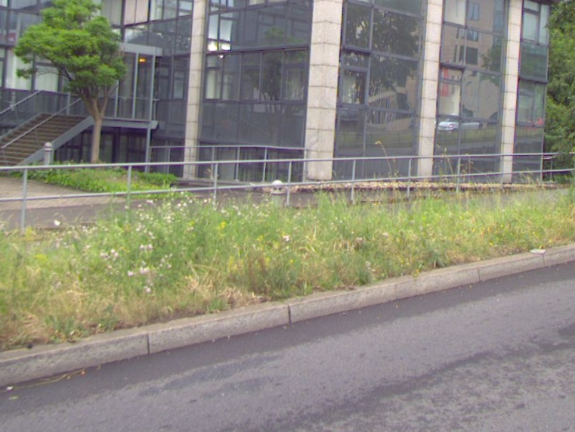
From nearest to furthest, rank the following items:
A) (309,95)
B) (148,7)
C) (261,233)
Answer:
(261,233) → (309,95) → (148,7)

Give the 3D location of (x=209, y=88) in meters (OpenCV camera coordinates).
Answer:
(-3.09, -4.86, 29.45)

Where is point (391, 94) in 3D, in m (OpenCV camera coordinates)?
(3.59, -4.05, 25.88)

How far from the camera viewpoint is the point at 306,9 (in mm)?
24572

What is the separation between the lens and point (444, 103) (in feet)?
95.4

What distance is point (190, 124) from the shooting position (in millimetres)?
29895

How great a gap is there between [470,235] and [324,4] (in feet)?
54.9

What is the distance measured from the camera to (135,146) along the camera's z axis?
118 feet

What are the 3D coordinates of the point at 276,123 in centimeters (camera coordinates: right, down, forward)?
(-40, -307, 2591)

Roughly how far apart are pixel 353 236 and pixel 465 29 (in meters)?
22.4

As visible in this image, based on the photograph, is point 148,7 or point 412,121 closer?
point 412,121

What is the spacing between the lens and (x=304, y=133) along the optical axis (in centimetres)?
2462

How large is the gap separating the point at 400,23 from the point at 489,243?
18975 mm

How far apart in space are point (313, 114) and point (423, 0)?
249 inches

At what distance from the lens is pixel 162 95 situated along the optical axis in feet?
105

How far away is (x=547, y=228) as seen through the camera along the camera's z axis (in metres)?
9.09

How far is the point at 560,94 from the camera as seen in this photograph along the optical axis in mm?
52724

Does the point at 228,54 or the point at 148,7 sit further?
the point at 148,7

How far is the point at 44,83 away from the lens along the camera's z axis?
33169mm

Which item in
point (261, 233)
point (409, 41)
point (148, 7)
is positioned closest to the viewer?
point (261, 233)

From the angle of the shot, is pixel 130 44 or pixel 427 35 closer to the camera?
pixel 427 35

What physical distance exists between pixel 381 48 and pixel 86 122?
40.5 feet

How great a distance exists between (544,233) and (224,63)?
21.0m
